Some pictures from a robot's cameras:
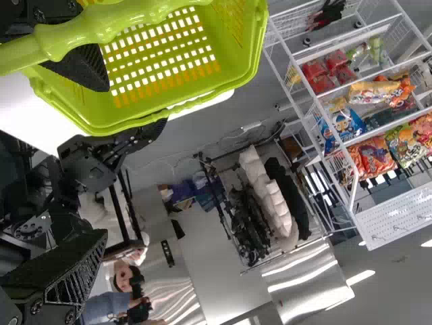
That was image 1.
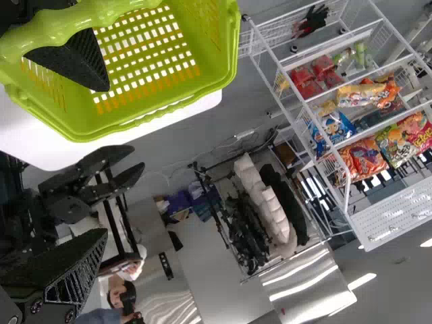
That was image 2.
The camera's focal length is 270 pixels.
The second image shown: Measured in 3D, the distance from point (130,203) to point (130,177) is 346 cm.
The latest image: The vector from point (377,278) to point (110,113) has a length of 568 cm.
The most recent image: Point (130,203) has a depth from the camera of 371 cm.
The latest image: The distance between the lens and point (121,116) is 39 cm.
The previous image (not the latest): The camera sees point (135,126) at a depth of 39 cm.
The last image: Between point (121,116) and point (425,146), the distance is 175 cm.
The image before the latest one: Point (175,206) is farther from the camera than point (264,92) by 188 cm.
